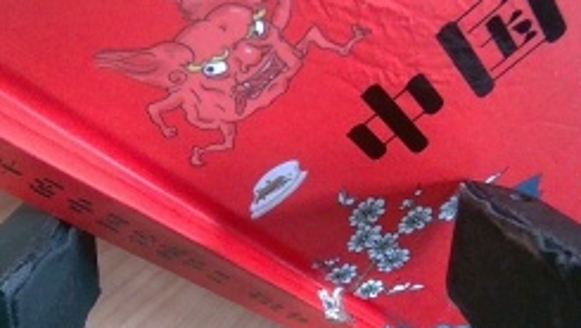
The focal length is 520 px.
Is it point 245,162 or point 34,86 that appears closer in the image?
point 34,86

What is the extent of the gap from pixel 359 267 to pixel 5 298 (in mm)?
85

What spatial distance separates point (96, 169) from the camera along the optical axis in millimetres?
74

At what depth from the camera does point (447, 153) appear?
0.319 feet

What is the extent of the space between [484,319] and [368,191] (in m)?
0.035

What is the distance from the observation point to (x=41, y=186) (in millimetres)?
71

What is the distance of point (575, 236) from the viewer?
0.080m

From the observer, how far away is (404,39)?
8.2cm

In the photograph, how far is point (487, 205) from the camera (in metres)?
0.090

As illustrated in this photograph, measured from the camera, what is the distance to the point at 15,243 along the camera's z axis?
0.224 feet

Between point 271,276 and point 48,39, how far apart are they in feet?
0.214

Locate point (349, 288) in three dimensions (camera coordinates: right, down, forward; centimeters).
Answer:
(1.4, 3.1, 12.9)

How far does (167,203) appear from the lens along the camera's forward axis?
0.310ft

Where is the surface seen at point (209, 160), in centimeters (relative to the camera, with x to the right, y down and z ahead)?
(-1.5, -0.1, 9.6)

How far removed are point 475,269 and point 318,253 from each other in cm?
3.7

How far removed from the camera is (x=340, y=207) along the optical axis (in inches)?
4.44

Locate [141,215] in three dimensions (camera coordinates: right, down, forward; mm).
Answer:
(-26, 9, 88)

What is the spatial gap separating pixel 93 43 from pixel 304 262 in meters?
0.071

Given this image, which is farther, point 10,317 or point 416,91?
point 416,91

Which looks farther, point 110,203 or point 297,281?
point 297,281

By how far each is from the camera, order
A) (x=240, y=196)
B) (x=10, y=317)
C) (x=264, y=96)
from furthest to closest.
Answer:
(x=240, y=196) > (x=264, y=96) > (x=10, y=317)

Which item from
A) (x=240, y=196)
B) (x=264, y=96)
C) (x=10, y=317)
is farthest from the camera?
(x=240, y=196)
